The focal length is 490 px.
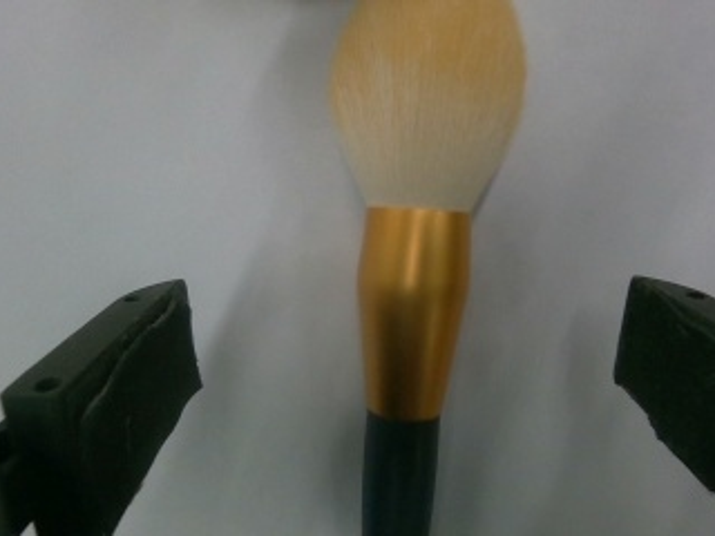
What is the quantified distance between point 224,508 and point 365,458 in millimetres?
43

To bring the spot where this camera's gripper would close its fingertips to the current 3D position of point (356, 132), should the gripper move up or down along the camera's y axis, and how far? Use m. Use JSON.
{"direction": "up", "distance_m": 0.034}

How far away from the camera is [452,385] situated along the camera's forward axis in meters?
0.124

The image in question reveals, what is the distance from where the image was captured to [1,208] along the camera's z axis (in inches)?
4.80

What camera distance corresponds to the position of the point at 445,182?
3.71 inches

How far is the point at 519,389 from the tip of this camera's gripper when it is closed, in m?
0.041

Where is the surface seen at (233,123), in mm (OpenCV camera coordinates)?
(-31, -36, 122)

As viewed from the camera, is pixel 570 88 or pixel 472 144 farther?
pixel 570 88

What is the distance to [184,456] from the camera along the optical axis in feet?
0.405

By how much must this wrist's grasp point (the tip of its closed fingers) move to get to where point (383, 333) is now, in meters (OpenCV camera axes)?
(-0.004, 0.006, -0.013)

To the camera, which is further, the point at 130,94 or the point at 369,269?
the point at 130,94

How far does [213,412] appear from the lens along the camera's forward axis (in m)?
0.123

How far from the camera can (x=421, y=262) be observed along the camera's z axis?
3.79 inches

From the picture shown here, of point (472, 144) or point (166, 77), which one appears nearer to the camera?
point (472, 144)

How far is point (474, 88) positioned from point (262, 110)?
57mm

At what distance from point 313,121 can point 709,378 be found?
9.7 centimetres

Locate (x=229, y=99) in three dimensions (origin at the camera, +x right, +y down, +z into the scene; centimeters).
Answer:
(-3.2, -4.3, 12.2)

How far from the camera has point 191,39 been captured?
0.122 metres

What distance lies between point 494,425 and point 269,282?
6.8 cm

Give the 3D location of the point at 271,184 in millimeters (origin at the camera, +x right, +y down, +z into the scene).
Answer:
(-22, -21, 122)

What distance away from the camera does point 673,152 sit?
123mm

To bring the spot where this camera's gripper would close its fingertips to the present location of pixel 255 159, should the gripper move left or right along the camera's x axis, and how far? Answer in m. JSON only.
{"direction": "left", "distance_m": 0.035}

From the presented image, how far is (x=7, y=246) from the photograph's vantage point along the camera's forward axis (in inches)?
4.81

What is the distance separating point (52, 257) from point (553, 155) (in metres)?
0.130

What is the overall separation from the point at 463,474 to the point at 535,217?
0.068 meters
